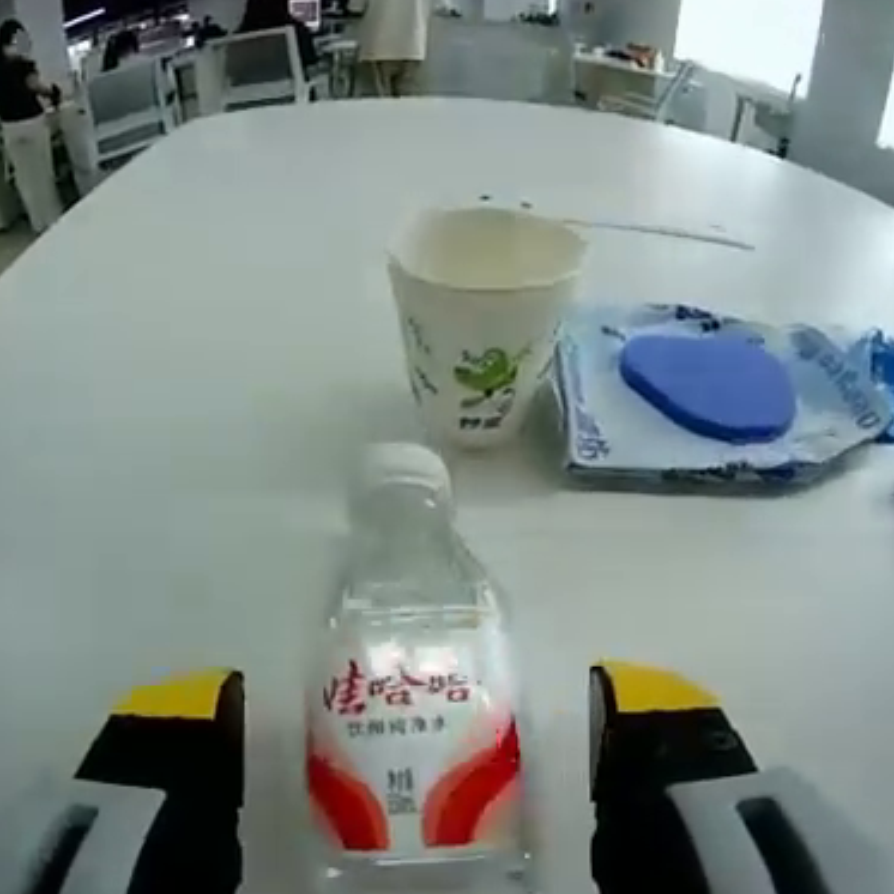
Could you tell me whether the paper cup at (478,305) would fit into a gap 10 cm wide? -> Yep.
Which one is farther, camera-wise: the bottle at (413,756) or the paper cup at (478,305)? -> The paper cup.
